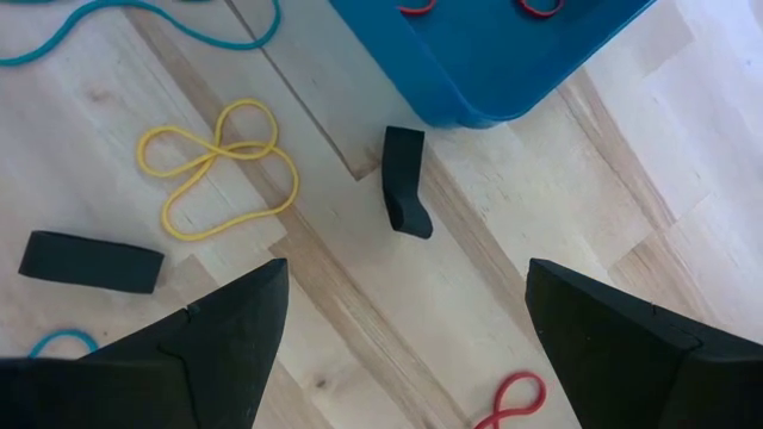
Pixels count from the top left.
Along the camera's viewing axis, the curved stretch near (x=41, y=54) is 18.2 cm out.
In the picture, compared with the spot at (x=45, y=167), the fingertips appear lower.
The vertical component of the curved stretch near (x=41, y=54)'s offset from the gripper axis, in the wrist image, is 6.3 cm up.
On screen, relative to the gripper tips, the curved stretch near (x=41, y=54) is higher.
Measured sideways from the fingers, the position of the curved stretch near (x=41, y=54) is 17.1 cm left.
